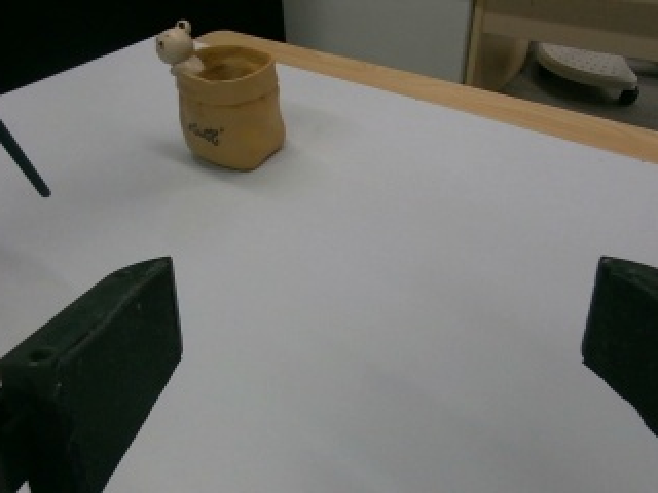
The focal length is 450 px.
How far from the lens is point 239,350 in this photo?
0.240 meters

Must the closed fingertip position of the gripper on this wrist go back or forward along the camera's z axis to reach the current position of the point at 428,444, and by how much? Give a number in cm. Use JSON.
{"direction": "forward", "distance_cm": 8.5}

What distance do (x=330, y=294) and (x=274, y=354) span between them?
5.0 centimetres

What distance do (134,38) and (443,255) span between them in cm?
116.9

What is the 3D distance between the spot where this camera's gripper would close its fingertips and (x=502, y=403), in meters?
0.137

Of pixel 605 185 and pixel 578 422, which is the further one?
pixel 605 185

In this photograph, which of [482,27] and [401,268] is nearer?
[401,268]

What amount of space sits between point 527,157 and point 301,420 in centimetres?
27.2

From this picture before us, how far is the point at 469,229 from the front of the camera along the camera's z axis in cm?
29.7

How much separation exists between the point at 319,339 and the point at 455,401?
2.98 inches

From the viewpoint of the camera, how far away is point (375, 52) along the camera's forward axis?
152.3 cm

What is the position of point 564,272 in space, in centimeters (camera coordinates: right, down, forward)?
(14.2, 1.6, 26.5)

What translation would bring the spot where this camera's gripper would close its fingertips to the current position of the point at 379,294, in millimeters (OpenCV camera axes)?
(18, 20, 150)

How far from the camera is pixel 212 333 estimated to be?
0.248 metres

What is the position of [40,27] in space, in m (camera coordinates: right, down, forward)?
(-0.627, -0.476, 0.978)

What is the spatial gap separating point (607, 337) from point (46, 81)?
2.045 feet

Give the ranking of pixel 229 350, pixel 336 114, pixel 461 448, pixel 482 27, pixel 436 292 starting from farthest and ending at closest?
pixel 482 27 > pixel 336 114 > pixel 436 292 > pixel 229 350 > pixel 461 448

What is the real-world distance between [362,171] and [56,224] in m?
0.231

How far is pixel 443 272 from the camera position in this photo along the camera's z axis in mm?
271

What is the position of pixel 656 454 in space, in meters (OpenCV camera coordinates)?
(0.141, 0.090, 0.187)

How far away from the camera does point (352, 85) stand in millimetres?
468

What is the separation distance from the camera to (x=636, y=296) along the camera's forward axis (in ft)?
0.259

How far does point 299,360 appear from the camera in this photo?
0.764 feet

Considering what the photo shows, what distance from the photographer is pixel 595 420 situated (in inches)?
7.86

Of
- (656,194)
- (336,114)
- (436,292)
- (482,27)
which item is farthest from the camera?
(482,27)

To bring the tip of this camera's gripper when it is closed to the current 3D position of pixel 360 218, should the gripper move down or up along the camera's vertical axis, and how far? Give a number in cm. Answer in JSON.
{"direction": "up", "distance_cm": 2.8}

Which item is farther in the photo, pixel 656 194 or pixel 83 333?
pixel 656 194
